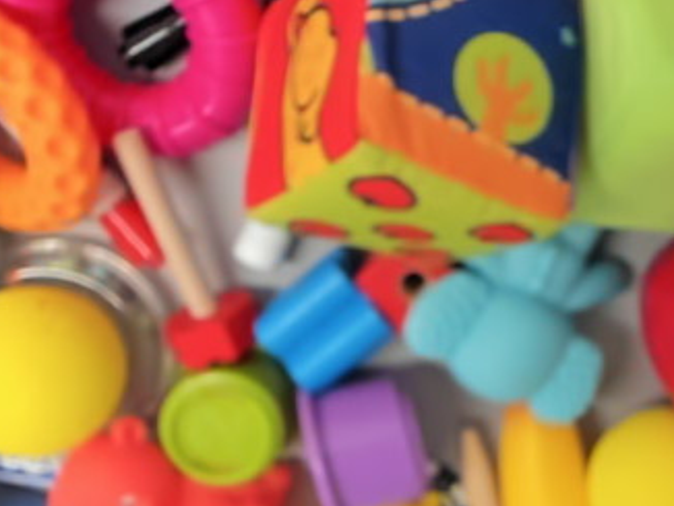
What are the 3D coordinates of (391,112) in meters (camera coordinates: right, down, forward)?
(0.015, -0.038, 0.283)

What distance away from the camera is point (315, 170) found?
29.5 centimetres

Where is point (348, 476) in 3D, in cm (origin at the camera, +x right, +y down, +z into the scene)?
(0.4, 8.1, 38.1)

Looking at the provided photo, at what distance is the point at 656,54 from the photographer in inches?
11.50

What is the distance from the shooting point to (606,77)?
308 mm

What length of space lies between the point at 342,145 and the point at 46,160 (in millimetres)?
129

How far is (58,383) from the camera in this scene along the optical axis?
1.240ft

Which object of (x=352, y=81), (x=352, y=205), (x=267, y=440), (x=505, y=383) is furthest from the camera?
(x=267, y=440)

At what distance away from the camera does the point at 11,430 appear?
0.378m

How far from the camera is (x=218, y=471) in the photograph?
39.8 cm

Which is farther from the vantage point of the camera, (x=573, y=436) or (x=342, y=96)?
(x=573, y=436)

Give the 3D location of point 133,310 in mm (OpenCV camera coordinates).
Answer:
(-78, 23, 418)

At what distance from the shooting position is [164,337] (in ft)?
1.372

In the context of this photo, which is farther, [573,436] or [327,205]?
[573,436]

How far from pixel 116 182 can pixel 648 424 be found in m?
0.219

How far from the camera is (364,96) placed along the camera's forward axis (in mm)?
281

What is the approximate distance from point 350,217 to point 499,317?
8.0 cm

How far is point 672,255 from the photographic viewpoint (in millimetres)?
357

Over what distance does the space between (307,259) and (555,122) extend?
0.444 feet

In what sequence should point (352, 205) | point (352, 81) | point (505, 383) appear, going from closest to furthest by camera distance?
point (352, 81) < point (352, 205) < point (505, 383)

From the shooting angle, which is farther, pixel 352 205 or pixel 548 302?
pixel 548 302

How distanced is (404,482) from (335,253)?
0.089 meters

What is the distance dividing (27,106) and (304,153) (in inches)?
4.33
